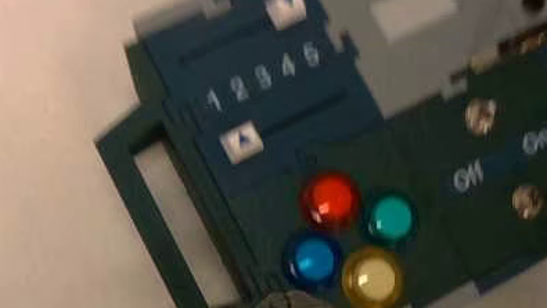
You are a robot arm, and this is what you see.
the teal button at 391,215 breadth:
2.3 centimetres
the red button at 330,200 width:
3.0 centimetres
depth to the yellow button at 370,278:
30.8 centimetres
